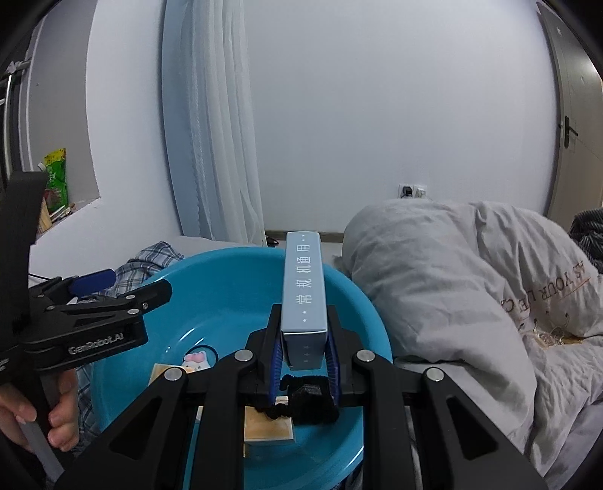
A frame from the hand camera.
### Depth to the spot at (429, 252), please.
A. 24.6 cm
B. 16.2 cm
A

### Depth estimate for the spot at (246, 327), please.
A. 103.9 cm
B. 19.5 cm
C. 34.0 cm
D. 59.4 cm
C

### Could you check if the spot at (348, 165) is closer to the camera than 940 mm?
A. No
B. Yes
A

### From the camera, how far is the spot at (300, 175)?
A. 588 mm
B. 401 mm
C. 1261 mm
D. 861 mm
C

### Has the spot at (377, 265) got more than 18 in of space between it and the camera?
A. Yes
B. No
B

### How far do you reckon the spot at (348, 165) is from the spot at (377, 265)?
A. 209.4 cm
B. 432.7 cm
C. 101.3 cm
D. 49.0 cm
C

